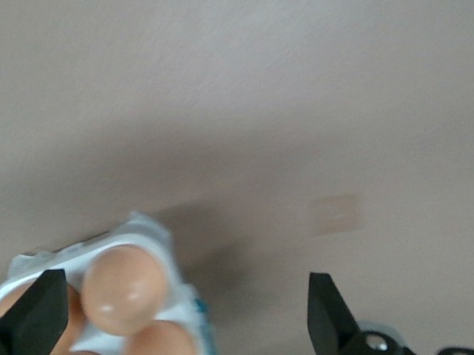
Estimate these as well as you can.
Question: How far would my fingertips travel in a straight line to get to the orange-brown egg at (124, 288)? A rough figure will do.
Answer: ~5 centimetres.

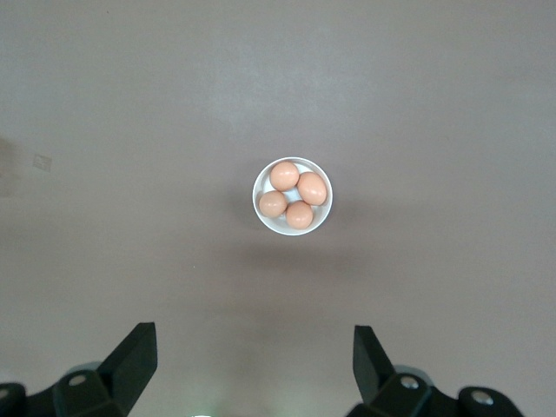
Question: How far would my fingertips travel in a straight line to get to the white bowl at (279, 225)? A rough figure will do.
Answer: ~36 centimetres.

